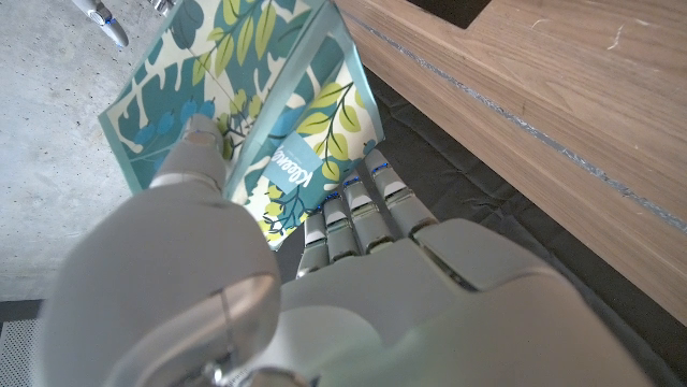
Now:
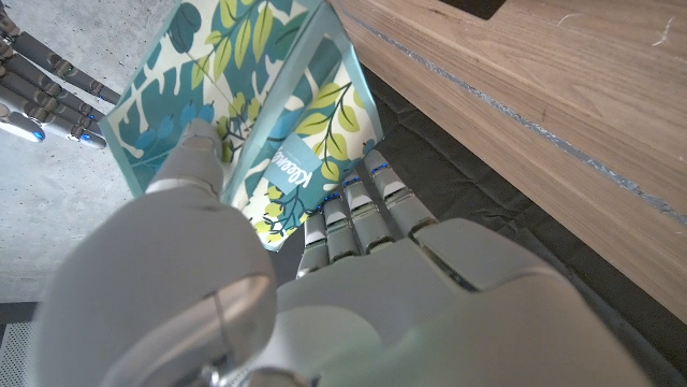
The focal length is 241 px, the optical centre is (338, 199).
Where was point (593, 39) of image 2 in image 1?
[560, 42]
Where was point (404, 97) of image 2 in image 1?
[396, 91]
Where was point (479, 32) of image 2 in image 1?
[464, 32]
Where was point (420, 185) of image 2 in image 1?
[411, 176]
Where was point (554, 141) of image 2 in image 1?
[533, 133]
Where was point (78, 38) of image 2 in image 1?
[70, 33]
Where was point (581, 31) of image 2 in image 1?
[550, 35]
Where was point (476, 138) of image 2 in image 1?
[464, 130]
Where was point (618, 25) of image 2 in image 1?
[580, 31]
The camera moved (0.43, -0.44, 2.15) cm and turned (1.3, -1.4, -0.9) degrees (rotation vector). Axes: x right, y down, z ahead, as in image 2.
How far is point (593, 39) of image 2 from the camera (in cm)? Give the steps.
Same point in image 1: (560, 42)
Lens distortion: small, but non-square pixels can throw off triangulation
Depth by eye: about 18.0 cm
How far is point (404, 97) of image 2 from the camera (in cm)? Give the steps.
Same point in image 1: (396, 91)
Lens distortion: small, but non-square pixels can throw off triangulation
Depth by eye: about 74.5 cm
